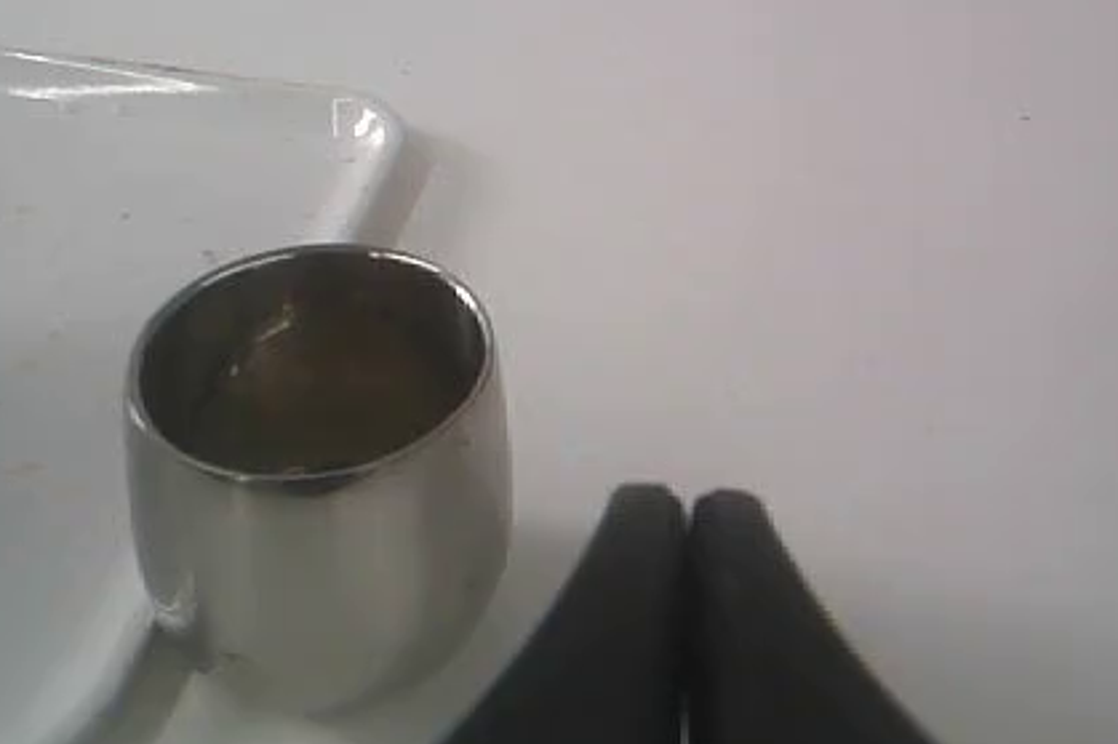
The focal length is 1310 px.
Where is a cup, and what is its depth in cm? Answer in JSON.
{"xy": [324, 558], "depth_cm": 25.2}
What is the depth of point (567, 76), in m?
0.517
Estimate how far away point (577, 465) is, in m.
0.351
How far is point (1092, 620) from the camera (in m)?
0.324
